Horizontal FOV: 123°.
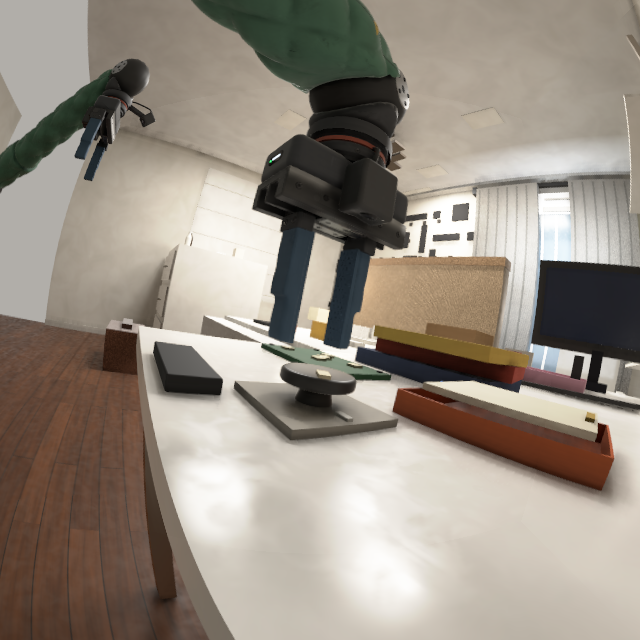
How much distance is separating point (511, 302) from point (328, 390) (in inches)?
129.37

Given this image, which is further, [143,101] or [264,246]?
[264,246]

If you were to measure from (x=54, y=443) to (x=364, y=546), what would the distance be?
62.81 inches

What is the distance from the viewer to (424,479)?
15.3 cm

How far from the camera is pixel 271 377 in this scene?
0.352m

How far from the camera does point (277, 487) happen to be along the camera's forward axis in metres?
0.124

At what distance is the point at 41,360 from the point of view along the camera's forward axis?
174.9 cm

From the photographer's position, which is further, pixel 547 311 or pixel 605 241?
pixel 605 241

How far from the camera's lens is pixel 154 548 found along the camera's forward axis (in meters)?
0.463

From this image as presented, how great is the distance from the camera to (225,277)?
10.790 ft

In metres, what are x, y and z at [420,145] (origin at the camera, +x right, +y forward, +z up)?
(1.161, 2.896, 2.016)

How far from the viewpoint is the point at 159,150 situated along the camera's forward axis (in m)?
3.504

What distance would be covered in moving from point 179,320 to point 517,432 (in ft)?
10.889

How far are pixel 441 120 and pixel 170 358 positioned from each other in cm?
321.6

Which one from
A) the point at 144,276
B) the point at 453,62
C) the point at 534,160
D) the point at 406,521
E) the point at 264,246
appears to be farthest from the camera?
the point at 264,246

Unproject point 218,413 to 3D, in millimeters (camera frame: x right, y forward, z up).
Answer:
(-74, 200, -68)

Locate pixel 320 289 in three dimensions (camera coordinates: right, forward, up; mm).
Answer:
(9, 5520, 568)

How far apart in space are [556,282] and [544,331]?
249mm

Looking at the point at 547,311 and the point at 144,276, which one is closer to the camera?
the point at 547,311

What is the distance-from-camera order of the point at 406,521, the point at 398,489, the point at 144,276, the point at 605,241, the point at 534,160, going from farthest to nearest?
the point at 144,276, the point at 534,160, the point at 605,241, the point at 398,489, the point at 406,521

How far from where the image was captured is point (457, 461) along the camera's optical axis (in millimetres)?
183

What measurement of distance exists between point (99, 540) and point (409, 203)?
5.070 metres

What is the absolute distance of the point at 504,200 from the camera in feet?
9.514
